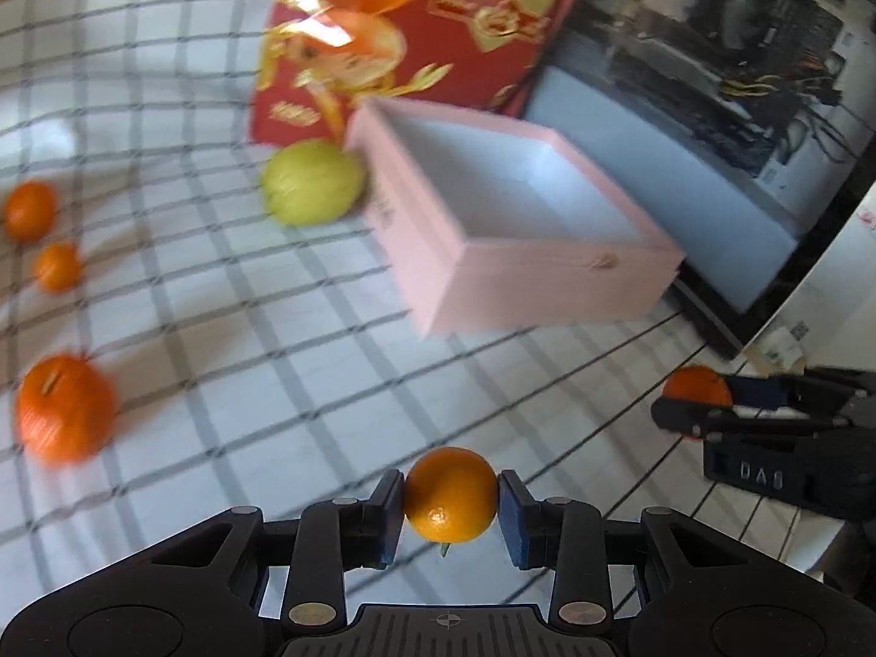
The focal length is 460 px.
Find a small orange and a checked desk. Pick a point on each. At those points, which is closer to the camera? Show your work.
Small orange: at (452, 496), depth ≈ 12.9 cm
Checked desk: at (231, 395), depth ≈ 19.6 cm
Compare the depths: 12.9 < 19.6
Answer: small orange
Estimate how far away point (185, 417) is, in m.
0.181
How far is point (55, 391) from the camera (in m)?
0.126
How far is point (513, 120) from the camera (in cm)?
37.0
